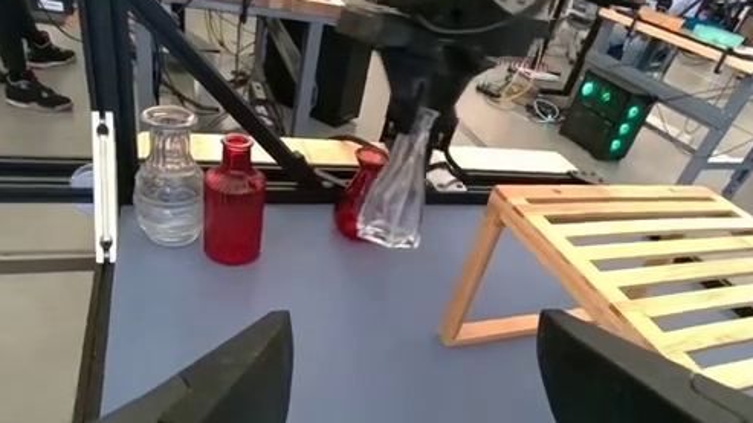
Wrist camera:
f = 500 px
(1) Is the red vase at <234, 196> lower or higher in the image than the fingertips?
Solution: Higher
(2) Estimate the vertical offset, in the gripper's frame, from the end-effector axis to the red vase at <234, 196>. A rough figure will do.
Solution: Down 6 centimeters
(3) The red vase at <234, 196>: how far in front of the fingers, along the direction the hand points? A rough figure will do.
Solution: Approximately 36 centimeters
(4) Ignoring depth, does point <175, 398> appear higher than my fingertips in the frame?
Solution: No
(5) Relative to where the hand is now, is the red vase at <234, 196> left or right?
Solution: Left
